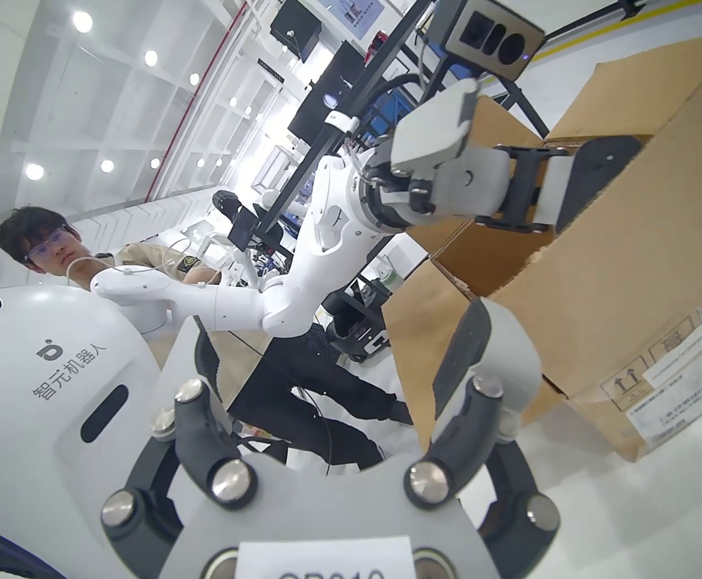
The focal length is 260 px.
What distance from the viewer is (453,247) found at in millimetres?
438

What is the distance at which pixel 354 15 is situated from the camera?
293.3 cm

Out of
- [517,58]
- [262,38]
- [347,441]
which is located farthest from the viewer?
[262,38]

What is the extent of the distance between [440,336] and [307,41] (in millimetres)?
4418

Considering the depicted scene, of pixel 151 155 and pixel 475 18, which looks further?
pixel 151 155

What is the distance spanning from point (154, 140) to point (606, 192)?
6059 mm

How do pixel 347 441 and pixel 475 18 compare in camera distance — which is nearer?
pixel 475 18

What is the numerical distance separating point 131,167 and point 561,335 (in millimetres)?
6039

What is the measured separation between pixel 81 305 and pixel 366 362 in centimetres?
164.1

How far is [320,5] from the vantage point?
2.93m

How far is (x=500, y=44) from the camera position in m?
0.14

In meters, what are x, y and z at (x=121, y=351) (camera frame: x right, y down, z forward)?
(-0.254, 0.073, 0.301)

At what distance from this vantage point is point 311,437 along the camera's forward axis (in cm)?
97.3

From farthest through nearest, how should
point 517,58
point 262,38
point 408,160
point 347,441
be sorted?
1. point 262,38
2. point 347,441
3. point 517,58
4. point 408,160

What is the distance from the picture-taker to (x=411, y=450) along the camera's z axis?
108.4 cm

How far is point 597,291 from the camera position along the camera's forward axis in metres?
0.15

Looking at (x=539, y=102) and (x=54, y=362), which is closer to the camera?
(x=54, y=362)

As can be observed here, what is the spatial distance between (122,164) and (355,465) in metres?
5.58

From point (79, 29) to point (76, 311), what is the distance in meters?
4.70

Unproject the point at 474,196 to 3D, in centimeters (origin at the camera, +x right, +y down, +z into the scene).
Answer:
(8.3, -5.7, 16.0)

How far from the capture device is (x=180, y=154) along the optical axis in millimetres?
4785

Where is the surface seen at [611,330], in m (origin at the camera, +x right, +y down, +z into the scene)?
(0.171, 0.026, 0.155)

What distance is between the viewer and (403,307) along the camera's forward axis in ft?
1.33
